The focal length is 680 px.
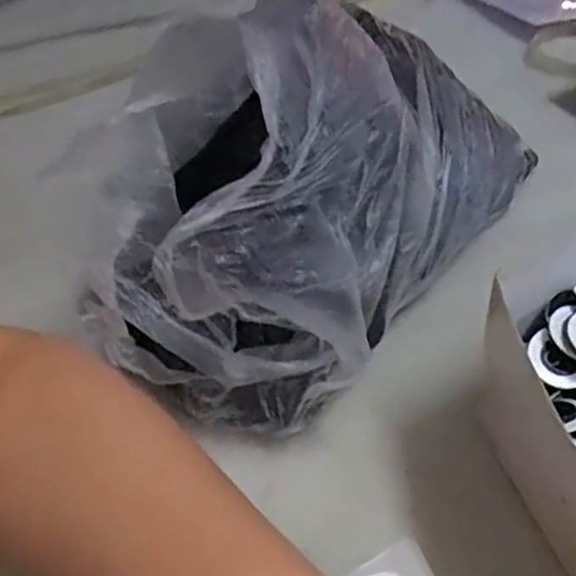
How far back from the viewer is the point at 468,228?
1.251 feet

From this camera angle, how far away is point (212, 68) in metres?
0.311

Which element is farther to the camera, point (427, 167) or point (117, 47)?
point (117, 47)

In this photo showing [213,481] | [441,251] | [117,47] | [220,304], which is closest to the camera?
[213,481]

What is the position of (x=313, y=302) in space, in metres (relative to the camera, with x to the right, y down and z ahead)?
(0.010, 0.006, 0.268)

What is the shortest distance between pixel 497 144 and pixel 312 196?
0.652 feet

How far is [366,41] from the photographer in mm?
295

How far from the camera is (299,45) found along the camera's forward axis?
0.857 ft

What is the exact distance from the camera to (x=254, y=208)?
0.818 feet

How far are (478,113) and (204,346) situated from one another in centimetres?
22.0

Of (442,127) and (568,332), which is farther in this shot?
(442,127)

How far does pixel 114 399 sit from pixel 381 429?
0.423 ft

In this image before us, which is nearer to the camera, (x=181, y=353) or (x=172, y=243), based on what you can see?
(x=172, y=243)

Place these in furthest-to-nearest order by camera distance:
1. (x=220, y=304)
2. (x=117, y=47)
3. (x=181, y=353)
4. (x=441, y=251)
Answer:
(x=117, y=47) → (x=441, y=251) → (x=181, y=353) → (x=220, y=304)

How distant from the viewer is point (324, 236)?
0.269 meters

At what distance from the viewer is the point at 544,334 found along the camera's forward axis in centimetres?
27.7

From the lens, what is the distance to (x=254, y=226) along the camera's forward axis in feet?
0.827

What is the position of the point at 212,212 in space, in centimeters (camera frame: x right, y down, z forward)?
(-2.7, -2.7, 24.6)

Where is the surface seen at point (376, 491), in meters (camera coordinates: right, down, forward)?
(0.041, 0.094, 0.312)

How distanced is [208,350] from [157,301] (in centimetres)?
3.5

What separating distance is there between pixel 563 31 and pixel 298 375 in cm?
43.2

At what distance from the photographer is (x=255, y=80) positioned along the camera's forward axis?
0.825ft
